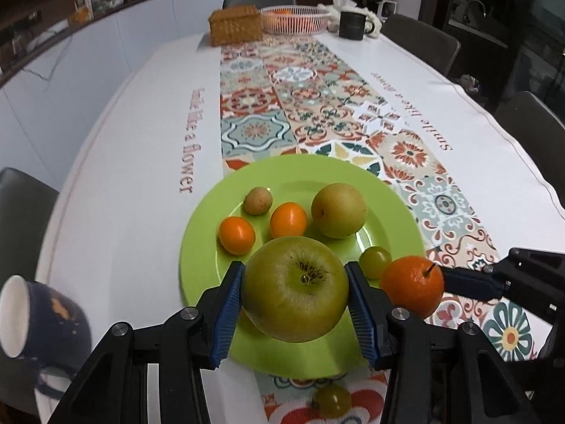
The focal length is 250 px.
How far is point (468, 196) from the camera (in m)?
0.269
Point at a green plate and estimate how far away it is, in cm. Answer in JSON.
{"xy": [393, 221], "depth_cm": 22.7}
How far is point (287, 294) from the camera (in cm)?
8.6
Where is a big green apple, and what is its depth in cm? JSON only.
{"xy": [295, 289], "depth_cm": 8.7}
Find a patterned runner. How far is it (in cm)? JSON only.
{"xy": [297, 92], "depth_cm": 40.6}
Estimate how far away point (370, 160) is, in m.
0.301
